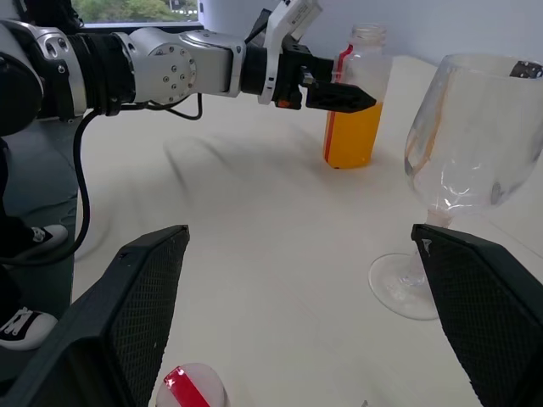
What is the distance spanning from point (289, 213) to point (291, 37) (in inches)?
6.74

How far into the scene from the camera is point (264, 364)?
0.713ft

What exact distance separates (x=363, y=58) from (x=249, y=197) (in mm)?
183

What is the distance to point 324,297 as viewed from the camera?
261 millimetres

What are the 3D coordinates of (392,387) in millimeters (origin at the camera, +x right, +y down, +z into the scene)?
(79, 115, 206)

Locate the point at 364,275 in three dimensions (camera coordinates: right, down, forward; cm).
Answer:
(8.2, 6.0, 27.8)

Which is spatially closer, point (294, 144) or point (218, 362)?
point (218, 362)

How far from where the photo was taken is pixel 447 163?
186 mm

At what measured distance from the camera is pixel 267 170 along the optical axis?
39.9cm

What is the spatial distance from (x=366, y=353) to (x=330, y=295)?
0.050 meters

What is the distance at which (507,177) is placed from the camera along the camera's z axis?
0.585 feet

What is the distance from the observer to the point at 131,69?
0.937ft

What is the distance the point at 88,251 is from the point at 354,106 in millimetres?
293

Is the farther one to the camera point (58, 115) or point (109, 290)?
point (58, 115)

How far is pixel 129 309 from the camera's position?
0.064 meters

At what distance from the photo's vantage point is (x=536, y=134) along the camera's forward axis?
0.164m

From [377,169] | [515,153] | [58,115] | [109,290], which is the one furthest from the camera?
[377,169]

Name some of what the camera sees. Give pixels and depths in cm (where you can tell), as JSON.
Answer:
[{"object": "glass", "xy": [462, 161]}, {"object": "bottle", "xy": [349, 140], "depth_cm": 38.4}]
